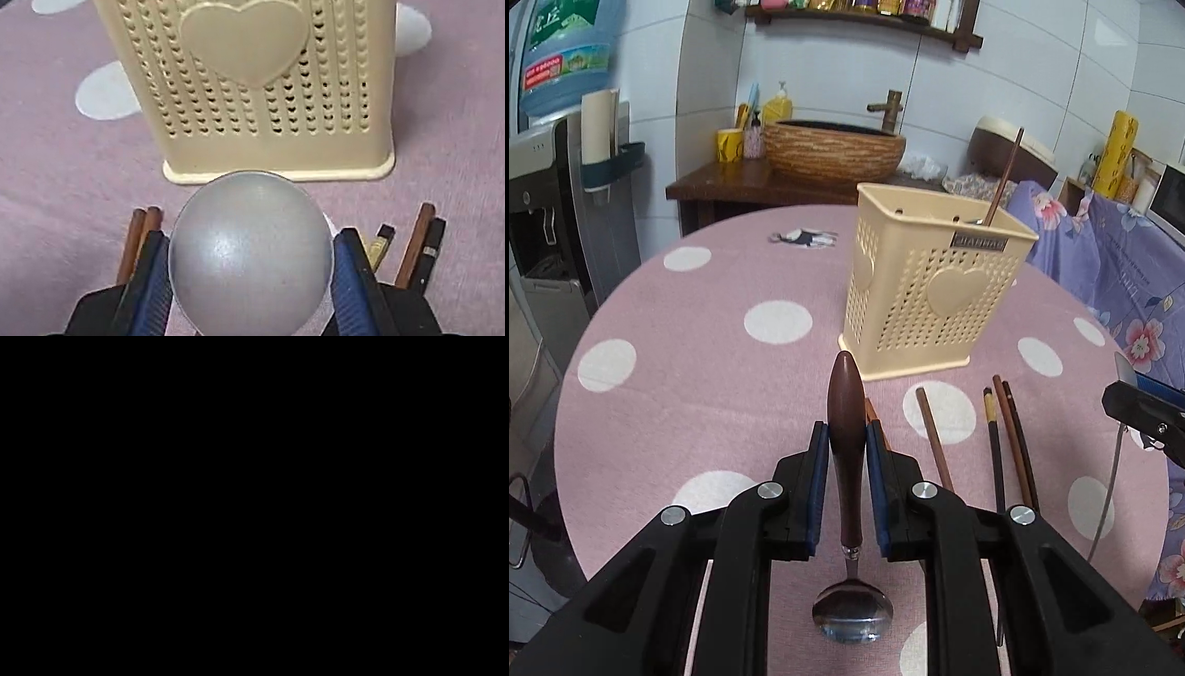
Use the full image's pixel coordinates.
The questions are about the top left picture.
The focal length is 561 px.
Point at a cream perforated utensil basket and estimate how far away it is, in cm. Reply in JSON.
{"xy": [251, 27], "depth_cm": 24.0}
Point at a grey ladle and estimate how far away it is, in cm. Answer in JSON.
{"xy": [251, 259], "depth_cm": 11.5}
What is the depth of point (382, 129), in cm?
28.1
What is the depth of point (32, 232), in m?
0.308
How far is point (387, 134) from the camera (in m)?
0.288
